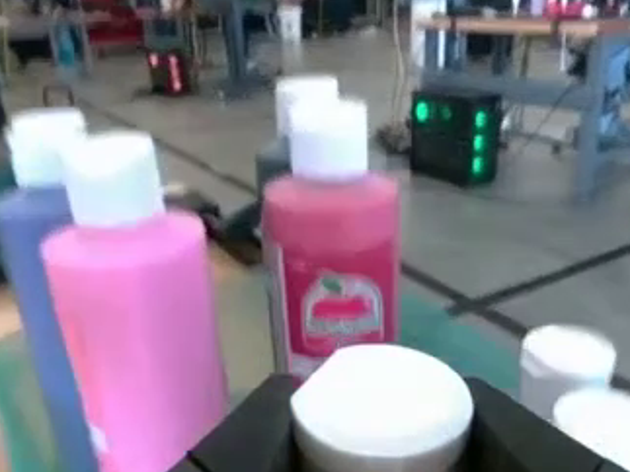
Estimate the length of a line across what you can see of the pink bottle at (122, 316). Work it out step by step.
Actual size ≈ 4.6 cm
Edge pixels: (61, 332), (212, 294)
Size in pixels = √((212 − 61)² + (332 − 294)²) = 156 px
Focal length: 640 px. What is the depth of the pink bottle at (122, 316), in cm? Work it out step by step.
Distance from the camera = focal length × actual size ÷ size in pixels = 640 × 4.6 ÷ 156 = 18.9 cm
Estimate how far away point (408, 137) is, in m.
4.041
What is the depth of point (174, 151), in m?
4.248
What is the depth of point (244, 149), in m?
4.212
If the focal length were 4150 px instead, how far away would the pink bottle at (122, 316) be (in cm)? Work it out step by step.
Distance from the camera = focal length × actual size ÷ size in pixels = 4150 × 4.6 ÷ 156 = 122.4 cm
